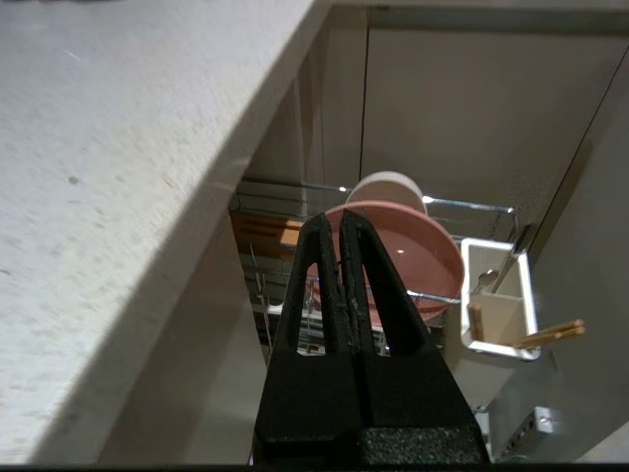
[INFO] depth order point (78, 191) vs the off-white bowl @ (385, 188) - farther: The off-white bowl @ (385, 188).
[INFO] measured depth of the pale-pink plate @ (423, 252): 0.548 m.
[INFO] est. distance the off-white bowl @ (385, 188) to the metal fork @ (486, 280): 0.185 m.
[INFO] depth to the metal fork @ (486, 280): 0.582 m.
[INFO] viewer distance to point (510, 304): 0.527 m.
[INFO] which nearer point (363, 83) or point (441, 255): Point (441, 255).
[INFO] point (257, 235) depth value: 0.611 m.
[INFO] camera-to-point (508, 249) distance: 0.575 m.
